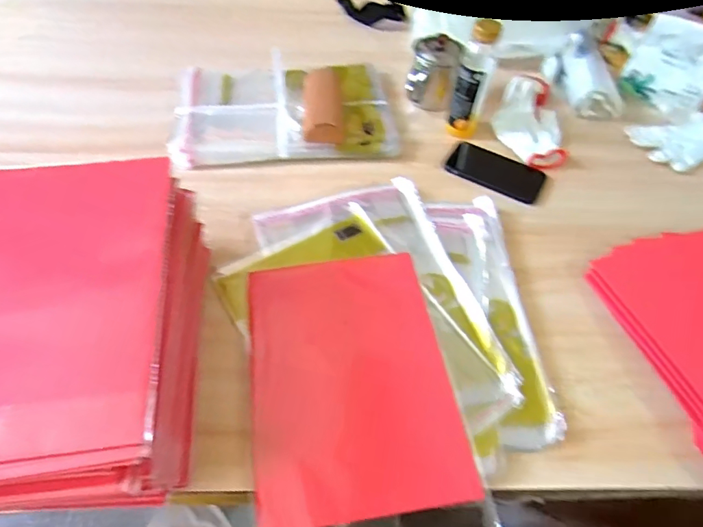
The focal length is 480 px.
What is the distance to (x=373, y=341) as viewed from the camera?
55.5 cm

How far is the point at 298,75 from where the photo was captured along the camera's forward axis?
83.5cm

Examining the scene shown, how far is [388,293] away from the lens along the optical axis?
57.9 cm

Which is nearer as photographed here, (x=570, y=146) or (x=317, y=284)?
(x=317, y=284)

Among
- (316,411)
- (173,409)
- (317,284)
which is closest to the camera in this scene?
(173,409)

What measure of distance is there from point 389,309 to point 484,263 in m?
0.14

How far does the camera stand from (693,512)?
844 mm

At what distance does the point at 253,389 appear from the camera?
514 millimetres

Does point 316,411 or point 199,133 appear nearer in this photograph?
point 316,411

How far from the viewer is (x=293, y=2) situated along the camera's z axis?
3.271ft

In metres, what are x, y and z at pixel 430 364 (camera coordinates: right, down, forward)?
(0.089, 0.114, 0.537)

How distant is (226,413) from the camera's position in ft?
1.59

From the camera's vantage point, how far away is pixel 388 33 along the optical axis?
95.8 cm

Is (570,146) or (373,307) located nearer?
(373,307)

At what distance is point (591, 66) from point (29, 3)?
3.323 feet

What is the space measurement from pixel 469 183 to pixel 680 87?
423 millimetres

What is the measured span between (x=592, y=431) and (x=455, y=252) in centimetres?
25.2

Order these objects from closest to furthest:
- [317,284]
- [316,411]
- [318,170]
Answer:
[316,411]
[317,284]
[318,170]

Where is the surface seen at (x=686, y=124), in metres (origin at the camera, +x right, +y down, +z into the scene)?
(0.559, -0.231, 0.792)

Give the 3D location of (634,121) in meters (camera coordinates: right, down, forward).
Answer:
(0.478, -0.240, 0.804)

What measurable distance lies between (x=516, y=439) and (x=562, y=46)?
0.73m

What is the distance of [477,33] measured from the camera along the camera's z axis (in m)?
0.67

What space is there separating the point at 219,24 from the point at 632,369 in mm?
973
